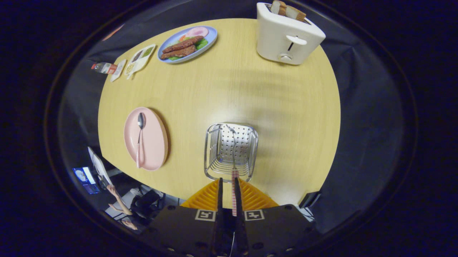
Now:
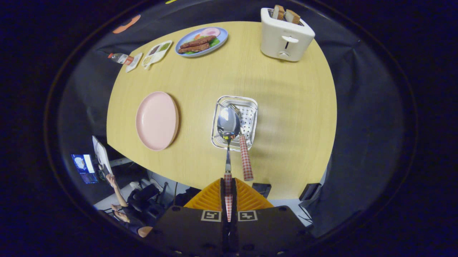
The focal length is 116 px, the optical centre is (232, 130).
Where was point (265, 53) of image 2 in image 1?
[263, 55]
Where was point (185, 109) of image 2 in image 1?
[173, 125]
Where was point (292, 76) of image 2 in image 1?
[293, 81]
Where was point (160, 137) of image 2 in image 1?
[151, 156]
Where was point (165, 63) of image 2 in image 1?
[148, 71]
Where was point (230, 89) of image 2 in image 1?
[223, 100]
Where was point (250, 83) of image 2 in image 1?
[245, 92]
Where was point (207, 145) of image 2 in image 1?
[201, 162]
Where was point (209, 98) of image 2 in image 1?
[199, 112]
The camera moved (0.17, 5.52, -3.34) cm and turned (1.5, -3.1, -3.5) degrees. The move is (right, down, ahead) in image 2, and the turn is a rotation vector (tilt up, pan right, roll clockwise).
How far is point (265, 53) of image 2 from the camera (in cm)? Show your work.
In image 1: (263, 55)
Lens distortion: too large to triangulate
Depth ≈ 25.6 cm
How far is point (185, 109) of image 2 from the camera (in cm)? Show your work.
In image 1: (173, 125)
Lens distortion: too large to triangulate
Depth ≈ 32.5 cm
